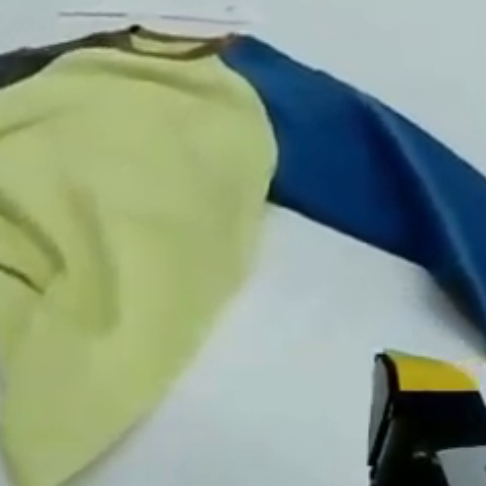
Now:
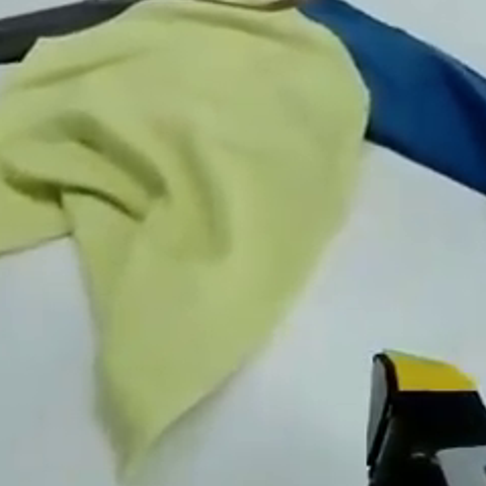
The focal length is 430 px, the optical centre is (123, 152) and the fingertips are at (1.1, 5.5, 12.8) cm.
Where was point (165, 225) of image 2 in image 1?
[62, 299]
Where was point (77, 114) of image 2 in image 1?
out of view
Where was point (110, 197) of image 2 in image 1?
[15, 271]
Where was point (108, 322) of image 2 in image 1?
[7, 391]
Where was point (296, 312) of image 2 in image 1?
[181, 382]
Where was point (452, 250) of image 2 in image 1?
[350, 315]
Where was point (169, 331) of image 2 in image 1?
[59, 401]
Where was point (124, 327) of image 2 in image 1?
[18, 398]
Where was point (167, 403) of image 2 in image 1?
[56, 467]
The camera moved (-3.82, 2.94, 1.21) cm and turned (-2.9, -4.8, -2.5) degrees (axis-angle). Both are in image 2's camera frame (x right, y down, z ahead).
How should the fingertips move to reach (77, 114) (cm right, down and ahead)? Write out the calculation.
Same point in image 1: out of view, so can't triangulate
Estimated depth ≈ 30.2 cm
Right of the camera = (x − centre x) × depth ÷ focal length = (77 − 123) × 30.2 ÷ 430 = -3.2 cm
Down from the camera = (y − centre y) × depth ÷ focal length = (114 − 152) × 30.2 ÷ 430 = -2.7 cm
From the fingertips = (right, down, depth) − fingertips = (-3.2, -2.7, 30.2) − (1.1, 5.5, 12.8) = (-4.3, -8.2, 17.4) cm
Between the fingers? no
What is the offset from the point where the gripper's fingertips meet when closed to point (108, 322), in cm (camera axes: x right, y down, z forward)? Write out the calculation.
Same point in image 1: (7, 391)
Lens distortion: too large to triangulate
Estimated depth ≈ 16.9 cm
Right of the camera ≈ -0.6 cm
Down from the camera ≈ 7.1 cm
From the fingertips = (right, down, depth) − fingertips = (-0.6, 7.1, 16.9) − (1.1, 5.5, 12.8) = (-1.7, 1.6, 4.1) cm
Between the fingers? no
